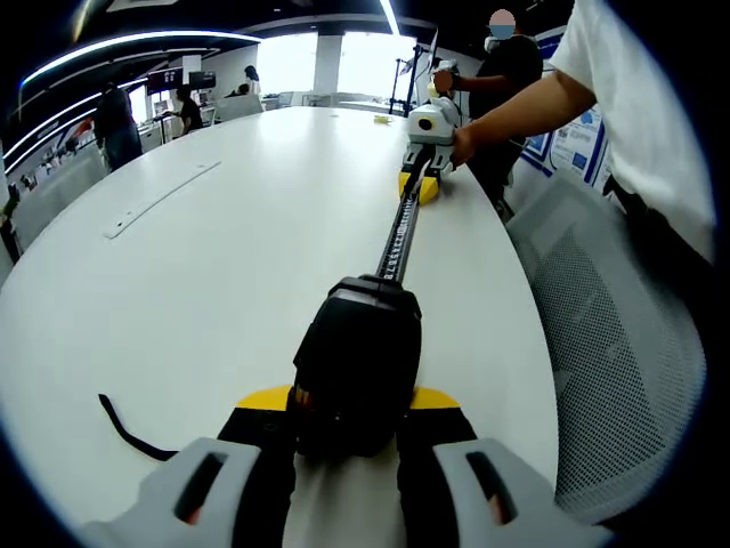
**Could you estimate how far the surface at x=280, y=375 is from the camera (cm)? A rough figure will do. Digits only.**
14

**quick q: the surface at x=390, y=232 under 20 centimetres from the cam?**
No.

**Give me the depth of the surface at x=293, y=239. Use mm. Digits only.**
246

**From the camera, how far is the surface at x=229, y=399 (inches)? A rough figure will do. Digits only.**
5

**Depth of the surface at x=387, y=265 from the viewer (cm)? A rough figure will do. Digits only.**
22

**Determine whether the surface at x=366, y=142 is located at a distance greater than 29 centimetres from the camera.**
Yes.

